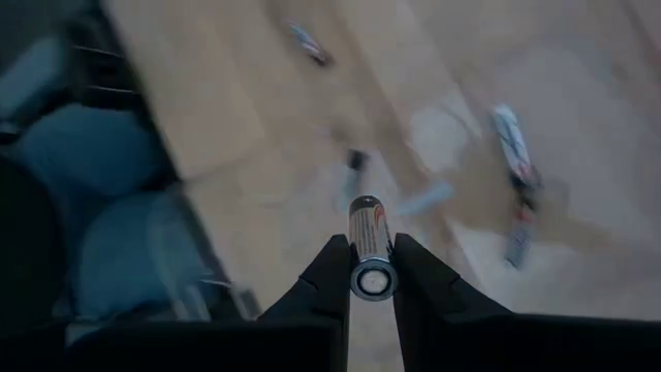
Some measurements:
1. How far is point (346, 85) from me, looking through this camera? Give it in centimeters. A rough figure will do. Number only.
24
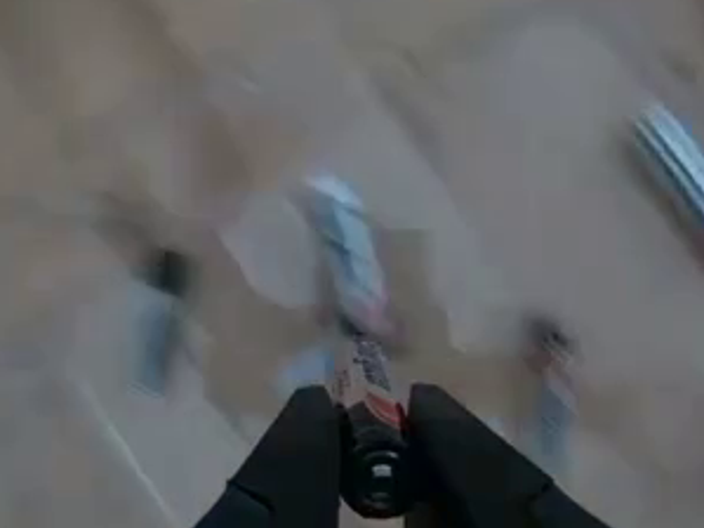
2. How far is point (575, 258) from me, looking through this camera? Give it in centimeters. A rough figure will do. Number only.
22
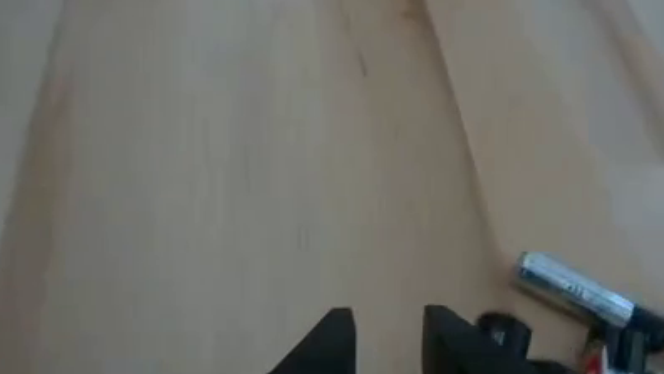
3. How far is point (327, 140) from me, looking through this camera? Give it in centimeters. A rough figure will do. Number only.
18
